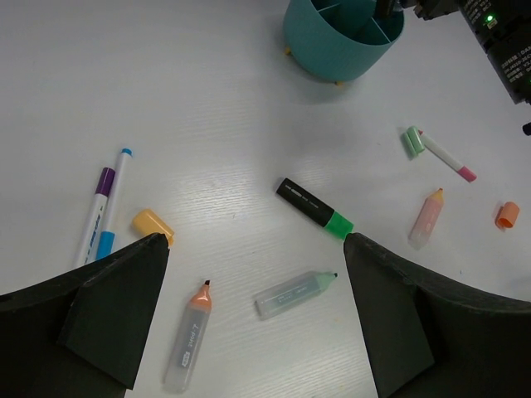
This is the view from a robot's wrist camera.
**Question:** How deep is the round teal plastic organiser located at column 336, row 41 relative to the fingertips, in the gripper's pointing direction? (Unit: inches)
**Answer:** About 12.6in.

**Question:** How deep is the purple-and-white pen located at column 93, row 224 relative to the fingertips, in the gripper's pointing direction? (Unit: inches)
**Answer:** About 4.0in.

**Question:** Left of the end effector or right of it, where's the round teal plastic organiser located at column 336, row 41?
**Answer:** I'd say right.

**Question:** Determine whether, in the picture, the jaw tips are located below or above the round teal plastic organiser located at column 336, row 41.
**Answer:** The jaw tips appear below the round teal plastic organiser located at column 336, row 41 in the picture.

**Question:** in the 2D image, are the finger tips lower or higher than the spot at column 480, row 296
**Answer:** In the 2D image, the finger tips appear higher than the spot at column 480, row 296.

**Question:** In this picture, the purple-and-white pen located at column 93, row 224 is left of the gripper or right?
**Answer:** The purple-and-white pen located at column 93, row 224? left.

